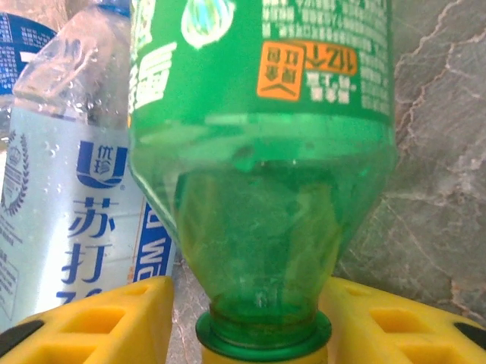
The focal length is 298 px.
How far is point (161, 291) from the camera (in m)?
0.081
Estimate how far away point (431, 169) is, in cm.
8.0
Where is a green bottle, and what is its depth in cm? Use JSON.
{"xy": [258, 151], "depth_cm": 6.0}
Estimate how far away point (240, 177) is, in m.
0.061
